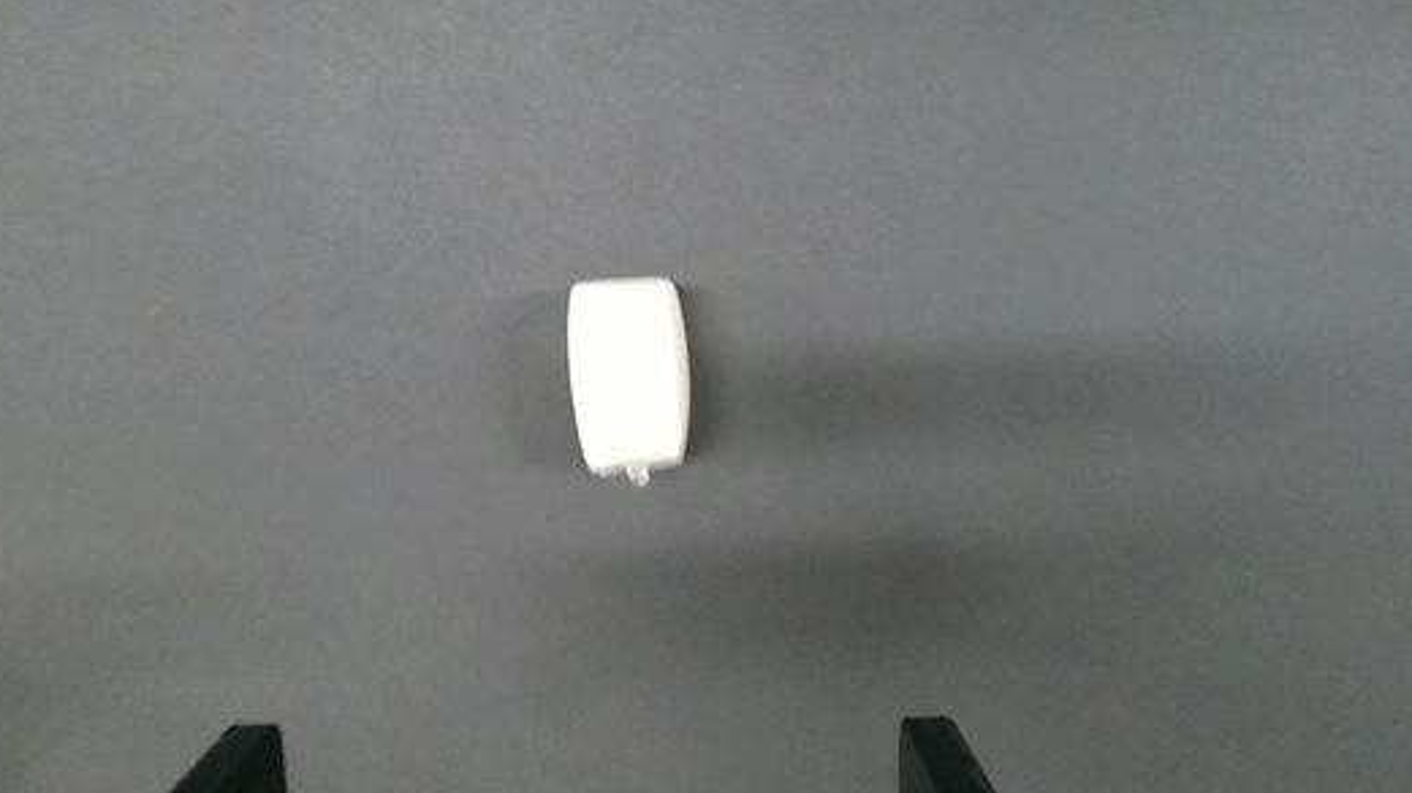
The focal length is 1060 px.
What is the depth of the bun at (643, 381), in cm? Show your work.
Physical size ≈ 3.9 cm
Endpoints: (571, 381), (691, 381)
Size in the image = 691 − 571 = 120 px
Distance from the camera = focal length × physical size / size in the image = 1060 × 3.9 / 120 = 34.5 cm
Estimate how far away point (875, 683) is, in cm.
39.7
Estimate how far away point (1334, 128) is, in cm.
35.5
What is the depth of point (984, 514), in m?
0.383
